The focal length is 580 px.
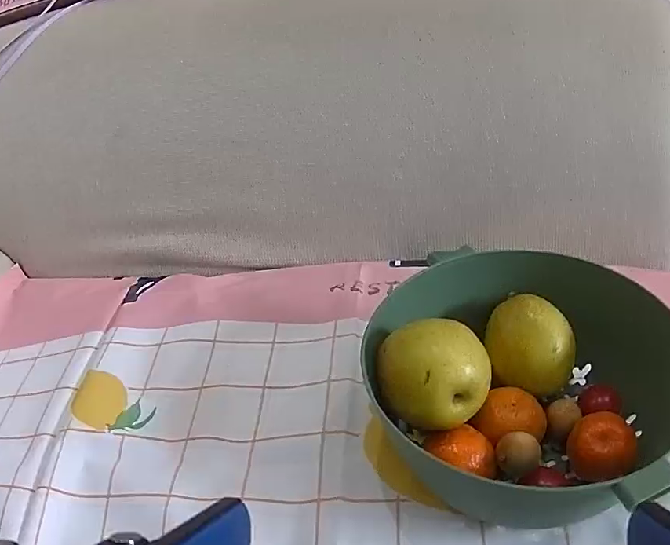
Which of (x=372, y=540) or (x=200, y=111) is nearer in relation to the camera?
(x=372, y=540)

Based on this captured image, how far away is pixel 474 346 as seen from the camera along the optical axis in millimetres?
318

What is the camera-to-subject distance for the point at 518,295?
38.1cm

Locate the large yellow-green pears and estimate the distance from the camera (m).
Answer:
[435,375], 0.307 m

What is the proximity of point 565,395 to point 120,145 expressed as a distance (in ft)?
1.600

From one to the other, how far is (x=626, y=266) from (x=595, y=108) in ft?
0.544

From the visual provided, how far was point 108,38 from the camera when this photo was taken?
0.574 meters

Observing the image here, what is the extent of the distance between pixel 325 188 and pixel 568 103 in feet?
0.813

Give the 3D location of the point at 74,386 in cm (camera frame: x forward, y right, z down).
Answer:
(43.9, -21.4, 8.4)

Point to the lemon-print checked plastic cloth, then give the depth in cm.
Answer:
[215,466], 36.7 cm

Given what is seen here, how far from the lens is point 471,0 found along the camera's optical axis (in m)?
0.524

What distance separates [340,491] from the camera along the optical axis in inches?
13.32

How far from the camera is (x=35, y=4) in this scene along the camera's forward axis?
2.047 ft

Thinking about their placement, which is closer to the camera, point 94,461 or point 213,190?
point 94,461

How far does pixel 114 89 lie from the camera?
57.3 centimetres

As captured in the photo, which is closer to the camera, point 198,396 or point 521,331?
point 521,331

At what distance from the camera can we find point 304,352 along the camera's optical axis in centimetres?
45.0

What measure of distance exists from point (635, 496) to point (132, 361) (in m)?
0.383

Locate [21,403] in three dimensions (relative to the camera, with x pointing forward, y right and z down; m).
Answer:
(0.441, -0.270, 0.097)

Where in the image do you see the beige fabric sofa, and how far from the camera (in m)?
(293,136), 0.557 m
